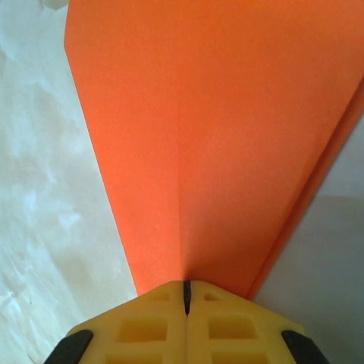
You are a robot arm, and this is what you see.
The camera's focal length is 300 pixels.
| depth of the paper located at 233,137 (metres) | 0.075 |
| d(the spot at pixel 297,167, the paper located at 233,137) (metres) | 0.017 |
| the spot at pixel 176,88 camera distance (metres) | 0.083 |
